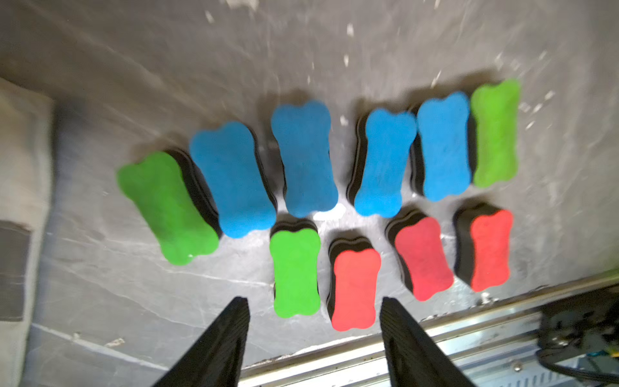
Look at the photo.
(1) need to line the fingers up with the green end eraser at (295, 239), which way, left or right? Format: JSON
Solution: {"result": "left"}
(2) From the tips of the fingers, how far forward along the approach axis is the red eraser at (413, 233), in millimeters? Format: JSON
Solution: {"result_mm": 76}
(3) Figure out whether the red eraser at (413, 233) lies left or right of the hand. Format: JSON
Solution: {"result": "right"}
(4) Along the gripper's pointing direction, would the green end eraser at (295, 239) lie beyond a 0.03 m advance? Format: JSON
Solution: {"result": true}
